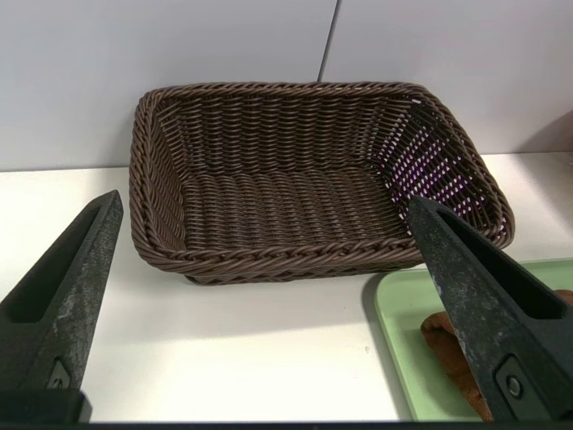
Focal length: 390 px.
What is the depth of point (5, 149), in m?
0.407
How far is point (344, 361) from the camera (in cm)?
32.1
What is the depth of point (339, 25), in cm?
33.8
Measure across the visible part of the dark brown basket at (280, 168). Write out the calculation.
Physical span ≈ 29.5 cm
Edge pixels: (130, 187), (487, 170)
Apparent span = sqrt((487 - 130)^2 + (187 - 170)^2) = 357 px
